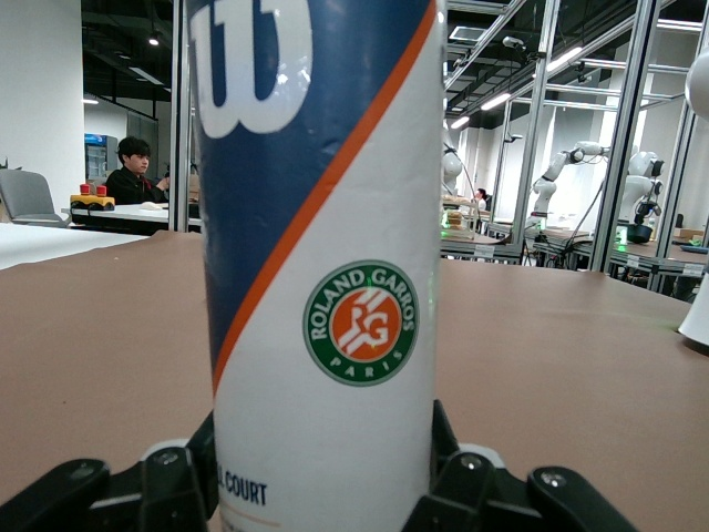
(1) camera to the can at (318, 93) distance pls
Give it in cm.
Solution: 8.7 cm, roughly.
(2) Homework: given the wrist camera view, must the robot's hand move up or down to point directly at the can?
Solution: Up, in the image.
